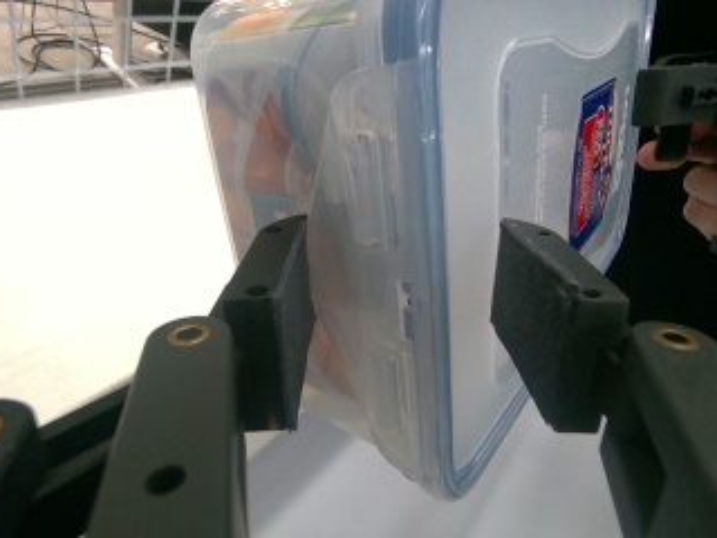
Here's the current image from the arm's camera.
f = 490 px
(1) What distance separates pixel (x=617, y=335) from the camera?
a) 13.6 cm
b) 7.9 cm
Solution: b
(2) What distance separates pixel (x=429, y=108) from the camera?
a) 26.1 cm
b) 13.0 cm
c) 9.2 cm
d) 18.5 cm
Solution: c
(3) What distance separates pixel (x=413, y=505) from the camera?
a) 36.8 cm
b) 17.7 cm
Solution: a
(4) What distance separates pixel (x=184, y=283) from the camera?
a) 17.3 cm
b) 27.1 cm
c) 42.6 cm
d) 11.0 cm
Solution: c
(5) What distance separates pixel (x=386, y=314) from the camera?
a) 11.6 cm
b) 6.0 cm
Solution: a
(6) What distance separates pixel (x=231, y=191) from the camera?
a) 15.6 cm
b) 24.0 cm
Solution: a
